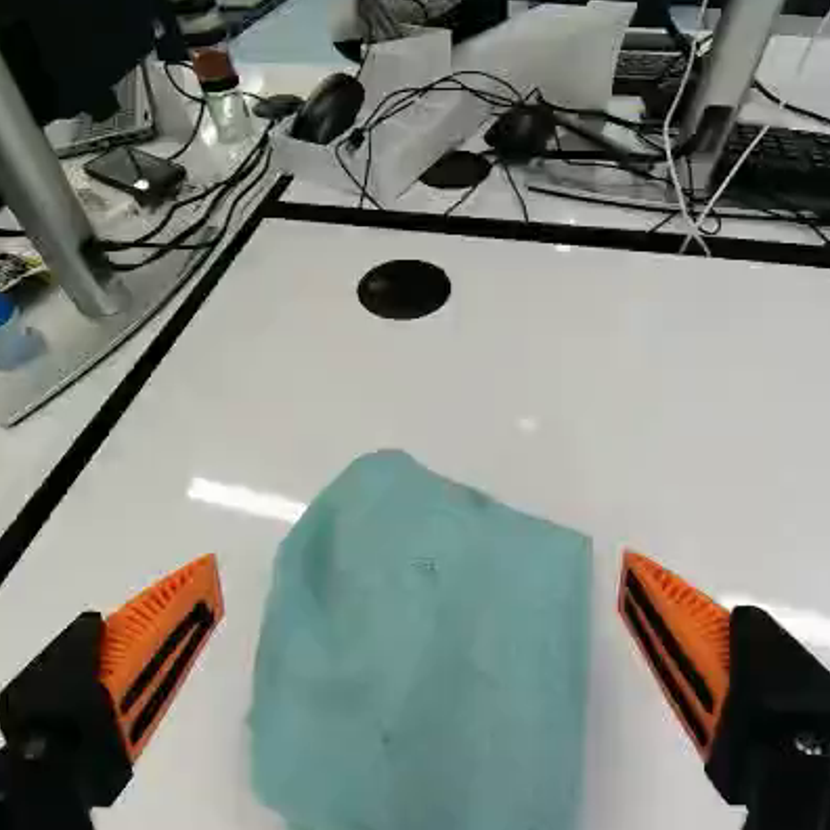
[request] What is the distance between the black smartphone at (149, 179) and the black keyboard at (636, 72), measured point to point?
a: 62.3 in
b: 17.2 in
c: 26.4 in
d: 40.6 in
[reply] c: 26.4 in
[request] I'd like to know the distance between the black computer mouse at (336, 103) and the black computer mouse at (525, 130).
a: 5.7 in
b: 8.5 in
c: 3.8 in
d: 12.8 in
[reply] b: 8.5 in
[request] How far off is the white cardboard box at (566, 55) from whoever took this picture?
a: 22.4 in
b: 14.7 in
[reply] a: 22.4 in
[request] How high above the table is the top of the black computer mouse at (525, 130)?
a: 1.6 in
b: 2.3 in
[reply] a: 1.6 in
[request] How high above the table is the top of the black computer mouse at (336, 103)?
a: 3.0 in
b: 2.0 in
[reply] a: 3.0 in
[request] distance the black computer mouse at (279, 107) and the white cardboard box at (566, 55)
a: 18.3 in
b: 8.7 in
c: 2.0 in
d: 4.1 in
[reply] a: 18.3 in
